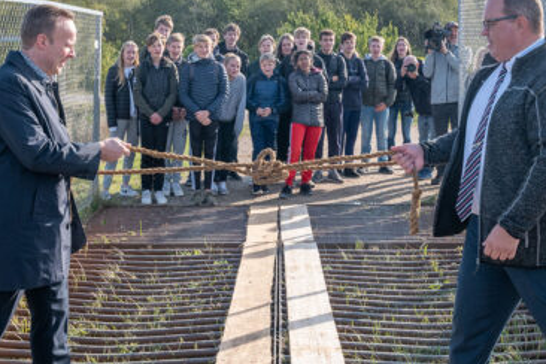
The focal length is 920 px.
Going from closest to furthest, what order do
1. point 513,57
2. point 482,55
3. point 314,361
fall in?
point 513,57, point 314,361, point 482,55

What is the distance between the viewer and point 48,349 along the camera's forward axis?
440 cm

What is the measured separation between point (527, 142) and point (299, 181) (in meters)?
8.02

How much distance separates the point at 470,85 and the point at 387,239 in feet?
14.5

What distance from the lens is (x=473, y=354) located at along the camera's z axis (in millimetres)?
4238

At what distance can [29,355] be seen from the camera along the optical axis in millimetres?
5687

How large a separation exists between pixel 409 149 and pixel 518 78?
2.44ft

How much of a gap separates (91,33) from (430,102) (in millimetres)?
4571

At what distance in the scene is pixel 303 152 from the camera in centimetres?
1136

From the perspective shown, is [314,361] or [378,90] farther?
[378,90]

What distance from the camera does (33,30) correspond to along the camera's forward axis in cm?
423

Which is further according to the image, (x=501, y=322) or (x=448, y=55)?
(x=448, y=55)

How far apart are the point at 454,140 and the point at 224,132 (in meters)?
7.05

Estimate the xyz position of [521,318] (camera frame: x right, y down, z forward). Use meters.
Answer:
(1.70, 0.93, 6.25)

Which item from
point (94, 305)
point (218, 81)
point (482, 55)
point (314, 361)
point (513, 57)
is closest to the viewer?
point (513, 57)

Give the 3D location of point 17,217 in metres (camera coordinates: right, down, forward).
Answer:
(-1.13, 0.16, 4.07)

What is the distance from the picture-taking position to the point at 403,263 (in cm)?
784

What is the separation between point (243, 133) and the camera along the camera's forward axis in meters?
19.5

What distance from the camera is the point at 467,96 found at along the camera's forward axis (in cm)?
439

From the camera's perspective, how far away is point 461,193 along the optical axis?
4296 mm

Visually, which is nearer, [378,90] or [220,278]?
[220,278]

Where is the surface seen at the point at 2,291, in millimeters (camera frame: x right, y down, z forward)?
(-1195, 484, 4046)

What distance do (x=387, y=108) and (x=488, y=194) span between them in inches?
352
